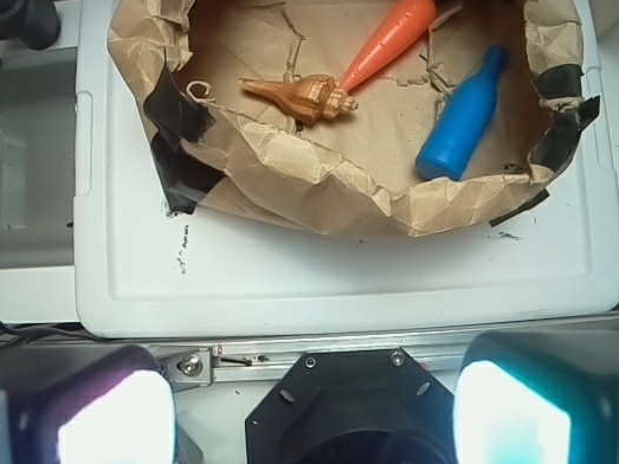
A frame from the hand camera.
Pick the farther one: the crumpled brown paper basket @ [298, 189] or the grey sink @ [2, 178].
the grey sink

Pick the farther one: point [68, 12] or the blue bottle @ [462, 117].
point [68, 12]

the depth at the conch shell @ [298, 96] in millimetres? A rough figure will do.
272 millimeters

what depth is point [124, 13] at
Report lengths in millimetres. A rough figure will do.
203 millimeters

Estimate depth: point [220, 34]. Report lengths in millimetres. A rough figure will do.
297 millimeters

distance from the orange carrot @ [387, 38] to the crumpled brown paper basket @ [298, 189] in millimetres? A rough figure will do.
174 millimeters

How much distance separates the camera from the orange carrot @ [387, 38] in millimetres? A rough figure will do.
284 millimeters

